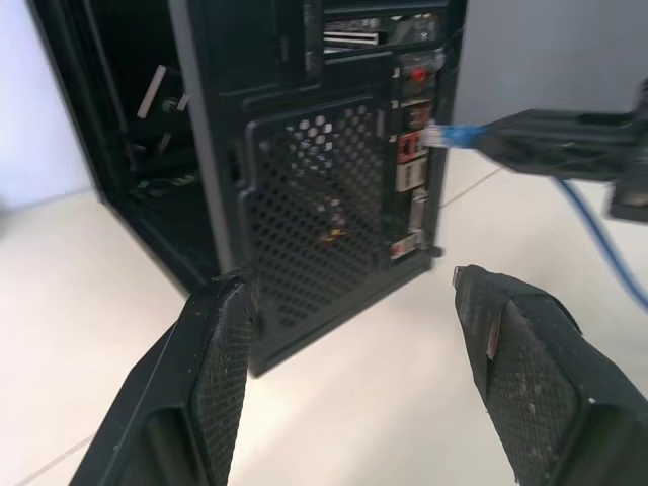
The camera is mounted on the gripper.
camera range to the point at [443, 247] = 38.3 cm
depth separation the point at [277, 210] to the point at [344, 232] = 4.6 cm
the point at [443, 247] to the point at [549, 368] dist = 33.1 cm
the point at [608, 114] z distance from camera = 18.1 cm
the point at [570, 321] depth from viewpoint = 6.9 cm
distance the point at [344, 232] to the point at [210, 447] = 20.7 cm
